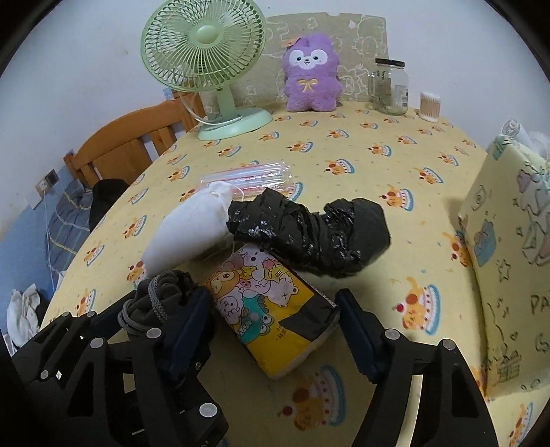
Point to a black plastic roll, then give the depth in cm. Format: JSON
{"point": [309, 230], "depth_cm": 12}
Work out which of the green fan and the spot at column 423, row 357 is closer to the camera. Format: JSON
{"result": "spot at column 423, row 357"}
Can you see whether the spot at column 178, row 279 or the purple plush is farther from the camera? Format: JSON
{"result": "purple plush"}
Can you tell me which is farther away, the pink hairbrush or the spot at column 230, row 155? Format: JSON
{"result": null}
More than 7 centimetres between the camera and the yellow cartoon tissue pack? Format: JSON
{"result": true}
